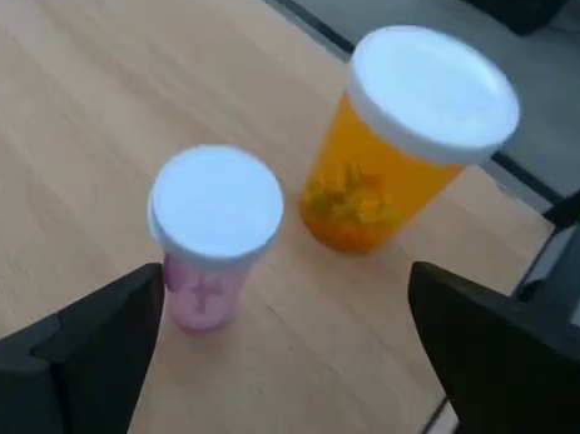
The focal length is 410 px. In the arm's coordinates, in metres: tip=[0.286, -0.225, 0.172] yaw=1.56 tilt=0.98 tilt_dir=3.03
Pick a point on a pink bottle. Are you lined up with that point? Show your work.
Pink bottle: pixel (212, 234)
Spot straight below the gripper: (273, 316)
Error right in the image: about -0.023 m
Error up in the image: about -0.007 m (measured in the arm's xy plane; from this camera angle, the point appears above the landing spot)
Image right, in the arm's axes = (cos(yaw), sin(yaw)) = (cos(1.56), sin(1.56)) = (0.011, 1.000)
Image up, in the arm's axes = (-sin(yaw), cos(yaw)) = (-1.000, 0.011)
Move = error right * image right + error up * image up = -0.023 * (0.011, 1.000) + (-0.007) * (-1.000, 0.011) = (0.007, -0.023) m
New position = tip + move = (0.286, -0.225) + (0.007, -0.023) = (0.293, -0.248) m
Distance to move = sqrt(0.007^2 + (-0.023)^2) = 0.024 m
Lined up (within 0.02 m)? 0.024 >= 0.02, so no
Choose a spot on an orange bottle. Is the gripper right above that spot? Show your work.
Orange bottle: pixel (405, 141)
Spot straight below the gripper: (273, 316)
Error right in the image: about 0.022 m
Error up in the image: about 0.021 m
Image right, in the arm's axes = (cos(yaw), sin(yaw)) = (cos(1.56), sin(1.56)) = (0.011, 1.000)
Image up, in the arm's axes = (-sin(yaw), cos(yaw)) = (-1.000, 0.011)
Move = error right * image right + error up * image up = 0.022 * (0.011, 1.000) + 0.021 * (-1.000, 0.011) = (-0.021, 0.022) m
New position = tip + move = (0.286, -0.225) + (-0.021, 0.022) = (0.265, -0.203) m
Distance to move = sqrt((-0.021)^2 + 0.022^2) = 0.030 m
Lined up (within 0.02 m)? 0.030 >= 0.02, so no
